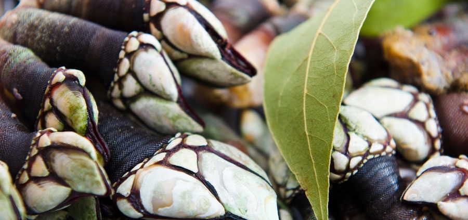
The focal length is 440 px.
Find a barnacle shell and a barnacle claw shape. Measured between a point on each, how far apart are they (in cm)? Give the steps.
Barnacle shell: pixel (401, 116), depth ≈ 10.9 cm
Barnacle claw shape: pixel (151, 87), depth ≈ 9.7 cm
Offset across the image ≈ 6.0 cm
Depth offset = 10.9 - 9.7 = 1.2 cm
Total distance = sqrt(offset across the image^2 + depth offset^2) = sqrt(6.0^2 + 1.2^2) = 6.1 cm
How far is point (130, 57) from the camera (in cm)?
9.7
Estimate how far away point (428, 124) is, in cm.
10.9
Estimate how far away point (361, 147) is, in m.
0.098
